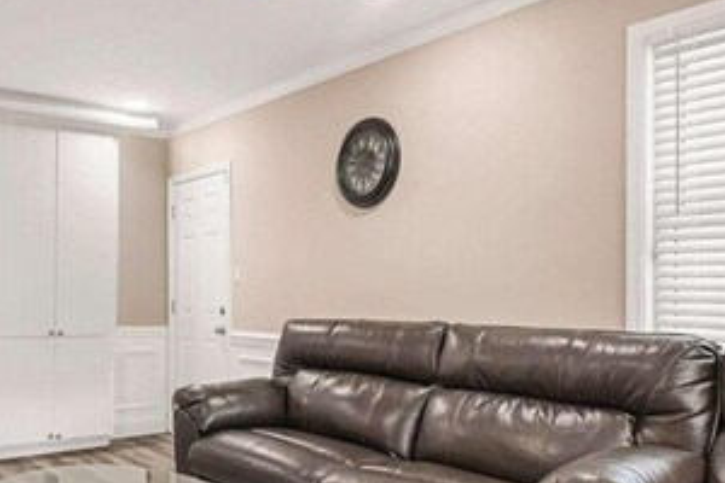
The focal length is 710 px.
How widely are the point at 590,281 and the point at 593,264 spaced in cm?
7

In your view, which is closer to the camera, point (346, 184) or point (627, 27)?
point (627, 27)

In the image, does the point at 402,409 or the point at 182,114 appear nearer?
the point at 402,409

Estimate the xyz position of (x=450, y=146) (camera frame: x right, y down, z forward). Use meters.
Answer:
(0.41, -0.48, 3.83)

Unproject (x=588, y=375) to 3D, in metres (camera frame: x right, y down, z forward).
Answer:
(0.84, 0.53, 2.91)

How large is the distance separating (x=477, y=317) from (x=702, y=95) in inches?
52.1

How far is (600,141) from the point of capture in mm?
3279

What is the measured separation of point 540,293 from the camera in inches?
135

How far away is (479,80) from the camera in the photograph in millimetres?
3719

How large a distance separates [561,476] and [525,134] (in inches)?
70.8

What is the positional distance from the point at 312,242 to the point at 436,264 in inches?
39.5

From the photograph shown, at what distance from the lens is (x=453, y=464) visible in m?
3.06

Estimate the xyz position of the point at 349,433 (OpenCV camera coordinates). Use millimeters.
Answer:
(-83, 949, 3460)

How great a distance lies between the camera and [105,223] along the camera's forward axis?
514 cm

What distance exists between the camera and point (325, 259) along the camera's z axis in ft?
14.7

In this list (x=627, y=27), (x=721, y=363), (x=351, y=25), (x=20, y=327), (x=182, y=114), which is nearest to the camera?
(x=721, y=363)

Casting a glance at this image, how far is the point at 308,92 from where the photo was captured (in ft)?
15.4

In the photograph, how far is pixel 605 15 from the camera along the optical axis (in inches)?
130

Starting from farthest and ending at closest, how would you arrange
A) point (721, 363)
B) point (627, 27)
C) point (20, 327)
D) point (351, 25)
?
point (20, 327) → point (351, 25) → point (627, 27) → point (721, 363)

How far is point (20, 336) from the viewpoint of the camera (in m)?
4.64

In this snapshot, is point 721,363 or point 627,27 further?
point 627,27

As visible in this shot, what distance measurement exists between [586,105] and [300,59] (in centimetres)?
179

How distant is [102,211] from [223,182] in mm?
947
